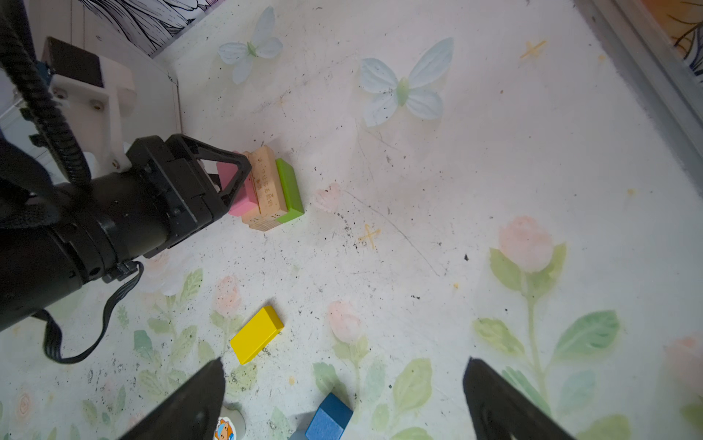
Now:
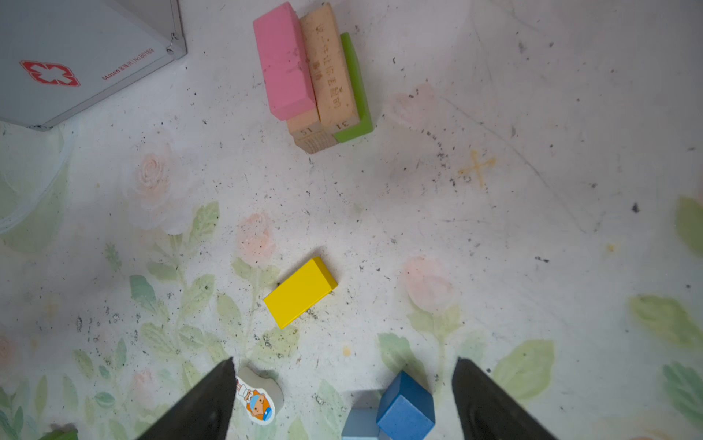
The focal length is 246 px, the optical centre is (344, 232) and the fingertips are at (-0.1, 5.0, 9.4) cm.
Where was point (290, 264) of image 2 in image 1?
[251, 313]
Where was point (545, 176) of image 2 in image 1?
[410, 239]
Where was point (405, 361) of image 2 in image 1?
[333, 384]
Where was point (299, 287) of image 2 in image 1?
[255, 329]
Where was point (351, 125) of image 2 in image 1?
[282, 215]
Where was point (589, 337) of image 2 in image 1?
[452, 353]
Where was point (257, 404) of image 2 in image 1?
[223, 431]
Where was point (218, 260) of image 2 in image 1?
[200, 313]
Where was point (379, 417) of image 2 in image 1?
[307, 428]
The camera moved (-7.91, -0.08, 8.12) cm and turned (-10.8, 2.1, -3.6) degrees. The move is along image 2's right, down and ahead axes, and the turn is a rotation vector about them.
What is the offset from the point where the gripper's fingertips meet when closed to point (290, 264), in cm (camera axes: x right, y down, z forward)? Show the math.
Match in image 1: (251, 313)
Lens distortion: small
With the camera's turn undone = (251, 313) rotated by (10.8, -2.1, 3.6) degrees = (241, 259)
Shift in x = 241 − 290 = -49 px
Pixels from centre = 241 − 344 = -103 px
Depth = (focal length × move right − pixels from centre × move ahead) / shift = (246 × (-7.91) − (-103) × 8.12) / (-49) = (-1945.86 − (-836.36)) / (-49) = -1109.5 / (-49) = 22.6 cm
Right of the camera ≈ -5.0 cm
Down from the camera ≈ 2.8 cm
From the fingertips = (right, down, depth) − fingertips = (-5.0, 2.8, 22.6) − (-0.1, 5.0, 9.4) = (-4.9, -2.2, 13.2) cm
Between the fingers? no
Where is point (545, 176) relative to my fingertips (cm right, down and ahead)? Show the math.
Match in image 1: (410, 239)
Lens distortion: small
With the camera's turn undone = (410, 239) rotated by (10.8, -2.1, 3.6) degrees = (402, 196)
Shift in x = 402 − 545 = -143 px
Pixels from centre = 402 − 344 = 58 px
Depth = (focal length × move right − pixels from centre × move ahead) / shift = (246 × (-7.91) − 58 × 8.12) / (-143) = (-1945.86 − 470.96) / (-143) = -2416.82 / (-143) = 16.9 cm
Right of the camera ≈ 13.8 cm
Down from the camera ≈ -3.6 cm
From the fingertips = (right, down, depth) − fingertips = (13.8, -3.6, 16.9) − (-0.1, 5.0, 9.4) = (13.9, -8.6, 7.5) cm
Between the fingers? no
